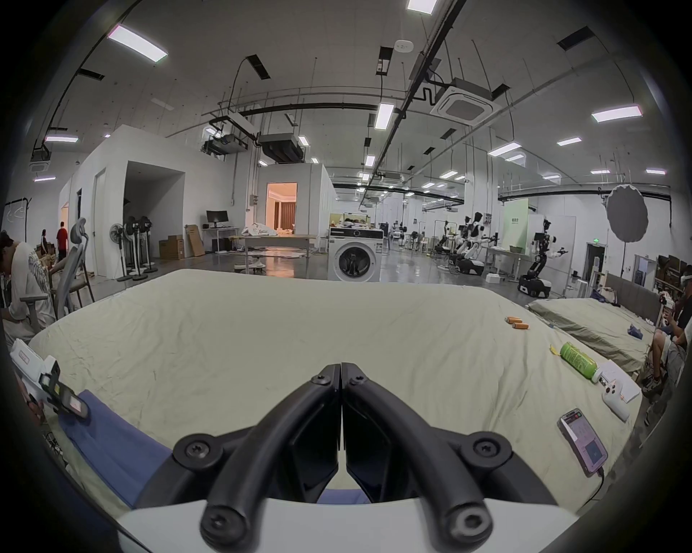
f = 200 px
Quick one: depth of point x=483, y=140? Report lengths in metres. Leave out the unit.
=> 5.177
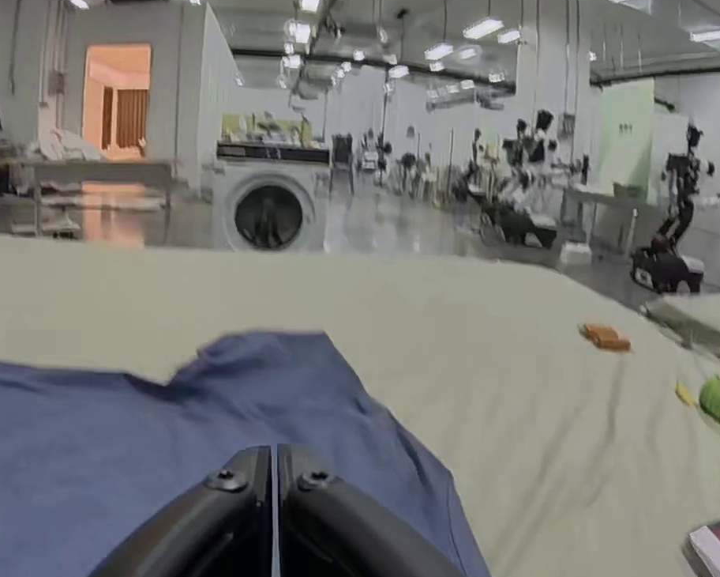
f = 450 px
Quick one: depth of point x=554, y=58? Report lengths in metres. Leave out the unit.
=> 6.279
